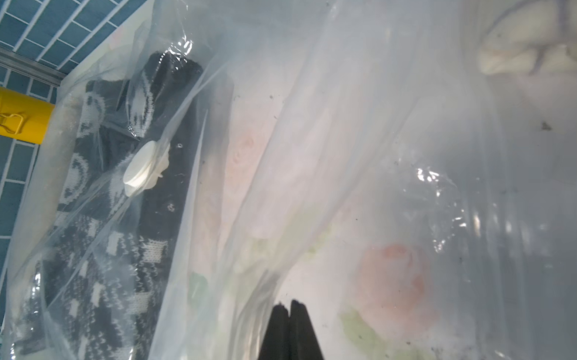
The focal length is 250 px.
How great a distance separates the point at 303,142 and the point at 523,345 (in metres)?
0.155

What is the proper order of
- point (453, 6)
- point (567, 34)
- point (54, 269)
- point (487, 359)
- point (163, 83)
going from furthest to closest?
point (54, 269) > point (163, 83) > point (453, 6) > point (487, 359) > point (567, 34)

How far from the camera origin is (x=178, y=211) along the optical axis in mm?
224

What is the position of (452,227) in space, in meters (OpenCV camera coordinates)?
(0.087, 0.023, 0.134)

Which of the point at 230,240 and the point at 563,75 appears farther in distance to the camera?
the point at 230,240

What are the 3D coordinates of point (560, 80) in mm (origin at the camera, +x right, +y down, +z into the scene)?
(131, -45, 121)

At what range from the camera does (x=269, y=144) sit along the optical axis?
0.697ft

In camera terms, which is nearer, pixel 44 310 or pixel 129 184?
pixel 129 184

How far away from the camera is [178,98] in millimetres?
239

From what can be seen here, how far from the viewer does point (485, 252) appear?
126 millimetres

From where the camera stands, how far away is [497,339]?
118 mm

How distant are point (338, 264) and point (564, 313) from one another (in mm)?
101

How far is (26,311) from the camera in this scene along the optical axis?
0.921ft

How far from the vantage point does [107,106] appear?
0.302 meters

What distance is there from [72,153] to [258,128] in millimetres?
282

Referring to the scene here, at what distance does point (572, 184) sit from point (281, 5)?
243mm

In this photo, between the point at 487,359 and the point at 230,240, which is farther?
the point at 230,240

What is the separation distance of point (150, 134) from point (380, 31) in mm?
218

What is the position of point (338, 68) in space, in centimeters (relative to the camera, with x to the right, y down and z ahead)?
(3.8, -7.9, 18.8)

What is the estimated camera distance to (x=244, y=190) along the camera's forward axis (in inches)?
8.62

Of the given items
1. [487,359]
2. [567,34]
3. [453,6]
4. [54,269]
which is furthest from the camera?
[54,269]

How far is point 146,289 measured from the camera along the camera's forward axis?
20.9cm
